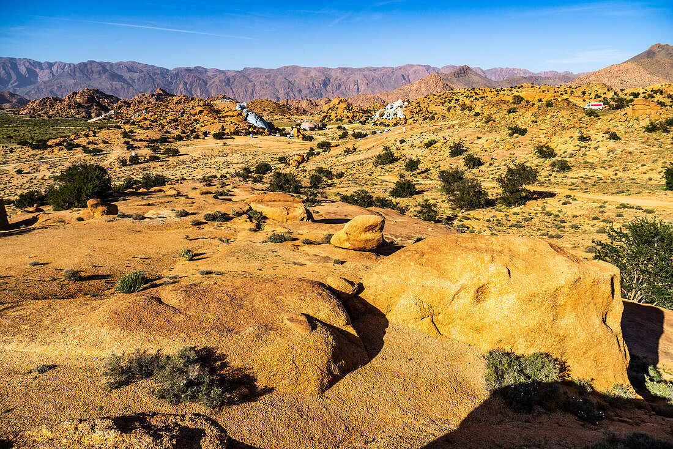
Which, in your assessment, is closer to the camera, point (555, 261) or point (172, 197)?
point (555, 261)

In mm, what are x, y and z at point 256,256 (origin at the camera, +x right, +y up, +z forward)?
(-4569, -1824, 17391)

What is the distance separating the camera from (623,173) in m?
38.1

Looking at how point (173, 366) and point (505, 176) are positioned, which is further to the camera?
point (505, 176)

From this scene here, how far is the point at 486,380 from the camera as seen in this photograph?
948 cm

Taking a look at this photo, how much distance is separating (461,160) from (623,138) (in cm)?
2194

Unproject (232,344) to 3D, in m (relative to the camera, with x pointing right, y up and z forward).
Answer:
(-2.81, -3.23, 8.26)

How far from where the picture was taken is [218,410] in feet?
22.8

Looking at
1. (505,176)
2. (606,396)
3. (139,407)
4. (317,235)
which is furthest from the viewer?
(505,176)

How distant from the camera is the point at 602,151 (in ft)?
142

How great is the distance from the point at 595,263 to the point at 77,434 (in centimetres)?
1531

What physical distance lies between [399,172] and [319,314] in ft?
150

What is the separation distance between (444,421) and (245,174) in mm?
47825

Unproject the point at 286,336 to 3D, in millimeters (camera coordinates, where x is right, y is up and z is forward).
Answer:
(-1403, -3142, 8617)

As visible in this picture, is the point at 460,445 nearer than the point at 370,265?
Yes

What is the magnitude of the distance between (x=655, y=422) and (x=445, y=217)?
26414 mm

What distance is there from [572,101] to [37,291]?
286 feet

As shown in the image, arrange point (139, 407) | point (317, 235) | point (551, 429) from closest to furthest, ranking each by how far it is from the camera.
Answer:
point (139, 407) → point (551, 429) → point (317, 235)

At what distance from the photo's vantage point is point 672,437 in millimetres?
7262

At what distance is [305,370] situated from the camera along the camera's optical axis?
819 cm

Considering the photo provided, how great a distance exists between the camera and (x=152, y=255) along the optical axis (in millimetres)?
17422

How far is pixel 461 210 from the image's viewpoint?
35.4 meters

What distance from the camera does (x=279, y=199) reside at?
2789 cm
